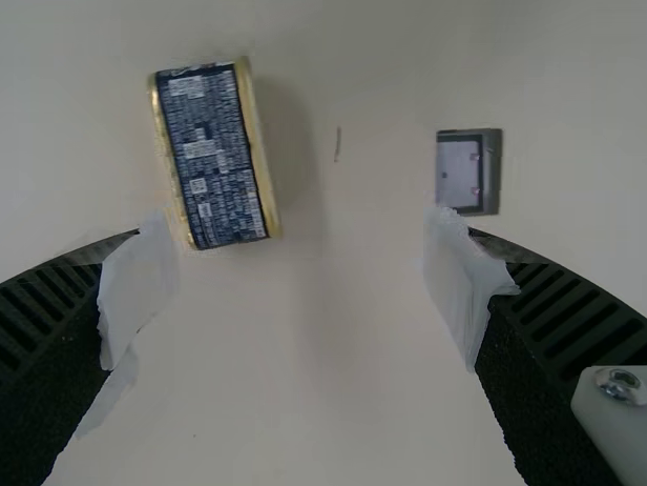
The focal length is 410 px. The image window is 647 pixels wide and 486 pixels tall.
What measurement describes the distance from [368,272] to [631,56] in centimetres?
24.6

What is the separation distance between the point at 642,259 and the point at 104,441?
0.428 metres

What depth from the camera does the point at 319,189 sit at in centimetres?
26.9

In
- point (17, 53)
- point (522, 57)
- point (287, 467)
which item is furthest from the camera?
point (287, 467)

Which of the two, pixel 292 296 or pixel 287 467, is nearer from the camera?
pixel 292 296

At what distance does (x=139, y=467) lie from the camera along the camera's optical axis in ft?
0.935

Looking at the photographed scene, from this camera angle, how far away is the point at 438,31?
0.262 metres

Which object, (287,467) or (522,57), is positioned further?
(287,467)

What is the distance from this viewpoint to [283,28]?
244mm

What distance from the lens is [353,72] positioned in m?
0.257

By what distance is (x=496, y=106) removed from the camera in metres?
0.281

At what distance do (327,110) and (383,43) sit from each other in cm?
5.5

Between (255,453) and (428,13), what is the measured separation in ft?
1.062

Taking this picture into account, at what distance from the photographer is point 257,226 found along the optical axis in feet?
0.704

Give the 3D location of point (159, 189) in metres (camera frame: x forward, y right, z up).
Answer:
(0.250, -0.100, 0.032)

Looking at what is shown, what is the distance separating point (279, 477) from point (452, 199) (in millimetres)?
240

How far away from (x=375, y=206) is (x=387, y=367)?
0.395 feet

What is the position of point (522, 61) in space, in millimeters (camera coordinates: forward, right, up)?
(277, 136, 123)

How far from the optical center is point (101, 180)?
0.242m

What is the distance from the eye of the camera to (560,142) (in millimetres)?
296

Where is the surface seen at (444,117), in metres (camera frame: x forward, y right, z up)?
(0.275, 0.081, 0.084)

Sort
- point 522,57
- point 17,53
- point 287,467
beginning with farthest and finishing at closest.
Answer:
point 287,467 → point 522,57 → point 17,53

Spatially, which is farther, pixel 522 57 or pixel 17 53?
pixel 522 57
